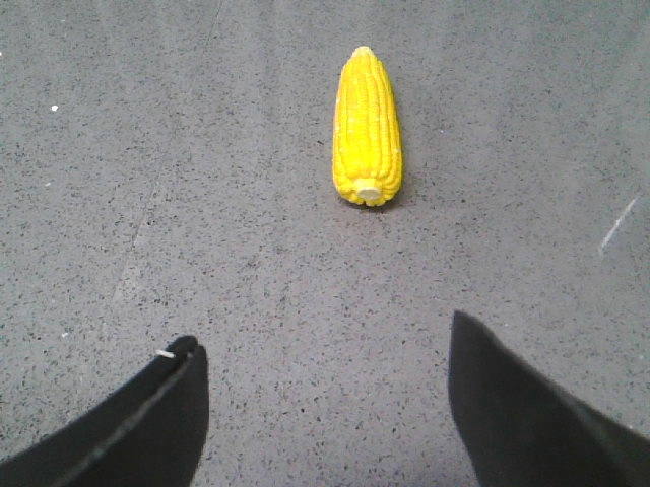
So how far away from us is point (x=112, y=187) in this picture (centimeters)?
Estimated at 37.9 centimeters.
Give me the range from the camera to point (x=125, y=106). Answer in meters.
Somewhere near 0.438 meters.
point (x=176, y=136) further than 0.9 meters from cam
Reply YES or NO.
NO
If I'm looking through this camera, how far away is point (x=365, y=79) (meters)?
It's 0.404 meters away.
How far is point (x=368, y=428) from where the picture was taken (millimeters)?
276 millimeters.
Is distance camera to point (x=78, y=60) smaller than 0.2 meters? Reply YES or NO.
NO
